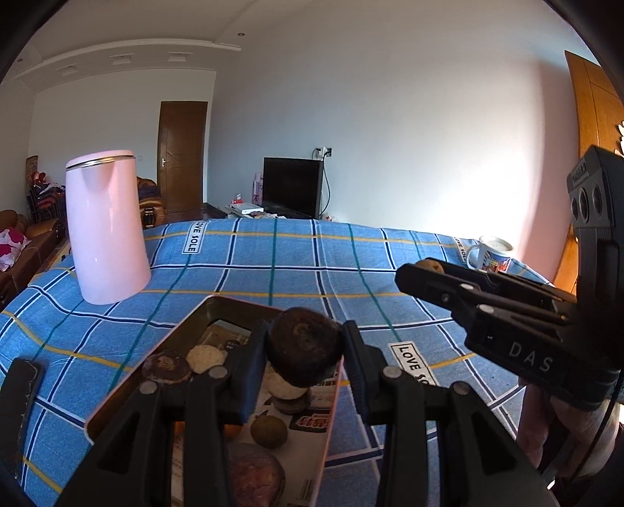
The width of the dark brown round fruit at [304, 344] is 3.4 cm.
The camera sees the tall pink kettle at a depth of 24.4 cm.
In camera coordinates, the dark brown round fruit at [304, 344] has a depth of 10.3 cm.
